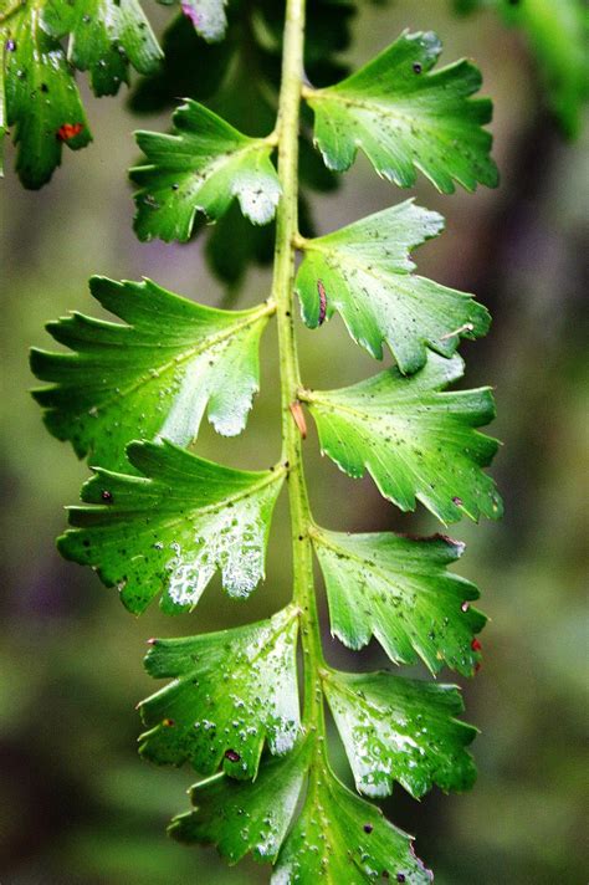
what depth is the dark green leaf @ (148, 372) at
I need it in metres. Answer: 0.166 metres
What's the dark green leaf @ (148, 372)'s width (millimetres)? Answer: 20 millimetres
